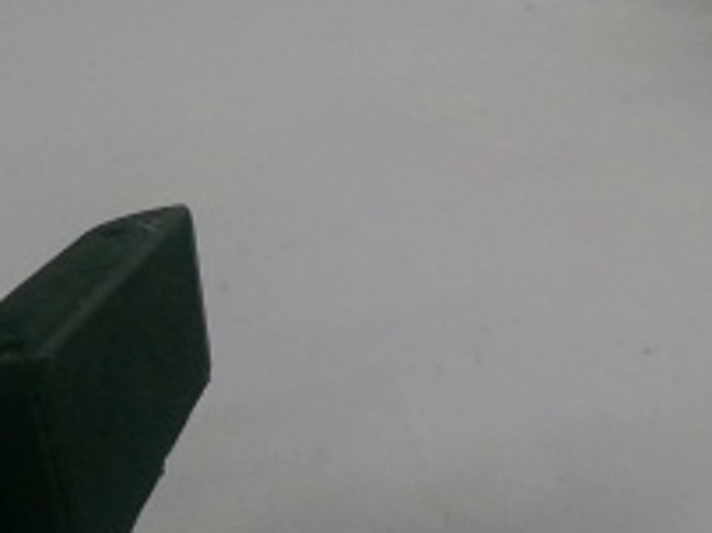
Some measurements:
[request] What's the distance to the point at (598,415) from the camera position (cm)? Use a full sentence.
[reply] The camera is separated from the point at (598,415) by 16.1 cm.
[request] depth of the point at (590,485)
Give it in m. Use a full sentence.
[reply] Seen from the camera, the point at (590,485) lies at a depth of 0.148 m.
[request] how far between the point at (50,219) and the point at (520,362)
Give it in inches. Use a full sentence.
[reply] The segment joining the point at (50,219) and the point at (520,362) has a length of 4.9 in.
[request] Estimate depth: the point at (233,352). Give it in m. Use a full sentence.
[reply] The z-distance from the camera to the point at (233,352) is 0.174 m.
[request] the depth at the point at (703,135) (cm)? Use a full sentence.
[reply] From the lens, the point at (703,135) is about 24.1 cm away.
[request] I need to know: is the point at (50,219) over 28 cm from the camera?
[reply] no
